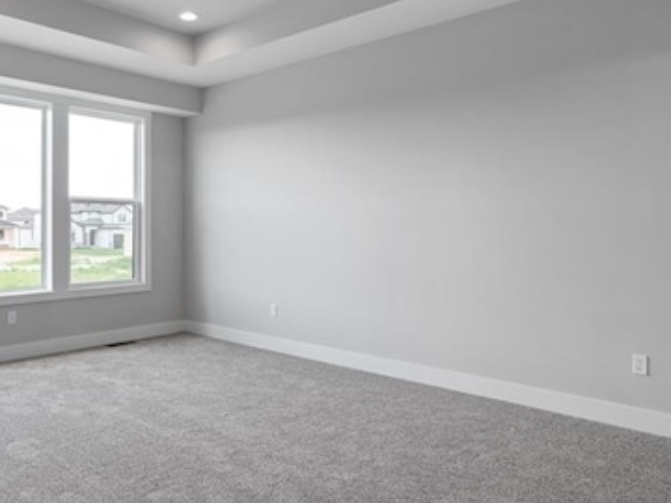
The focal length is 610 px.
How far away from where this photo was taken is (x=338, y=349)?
5.25 meters

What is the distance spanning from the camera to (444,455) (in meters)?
3.32

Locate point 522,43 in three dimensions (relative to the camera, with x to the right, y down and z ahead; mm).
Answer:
(1225, -1392, 4192)

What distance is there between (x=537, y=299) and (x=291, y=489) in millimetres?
2216

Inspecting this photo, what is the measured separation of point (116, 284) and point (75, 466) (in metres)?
3.20

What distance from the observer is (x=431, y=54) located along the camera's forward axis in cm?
461

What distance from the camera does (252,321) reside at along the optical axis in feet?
19.3

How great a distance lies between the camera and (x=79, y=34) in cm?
434

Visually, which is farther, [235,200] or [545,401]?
[235,200]

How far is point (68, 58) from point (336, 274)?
9.79 ft

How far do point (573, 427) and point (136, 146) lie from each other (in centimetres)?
458

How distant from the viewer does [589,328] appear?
13.3 feet

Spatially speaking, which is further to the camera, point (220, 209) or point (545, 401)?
point (220, 209)

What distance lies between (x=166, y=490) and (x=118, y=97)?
3.87 metres

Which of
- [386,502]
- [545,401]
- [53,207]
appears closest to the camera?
[386,502]

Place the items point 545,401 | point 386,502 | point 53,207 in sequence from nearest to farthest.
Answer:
1. point 386,502
2. point 545,401
3. point 53,207

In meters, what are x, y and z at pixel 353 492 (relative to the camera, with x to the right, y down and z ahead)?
(0.06, 1.05, 2.79)

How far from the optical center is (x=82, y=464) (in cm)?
290

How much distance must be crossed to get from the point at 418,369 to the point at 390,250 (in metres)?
0.92

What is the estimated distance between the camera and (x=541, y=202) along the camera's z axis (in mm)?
4195

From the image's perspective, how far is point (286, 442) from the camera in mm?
3357

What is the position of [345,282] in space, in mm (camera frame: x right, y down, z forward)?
(65, 250, 5195)
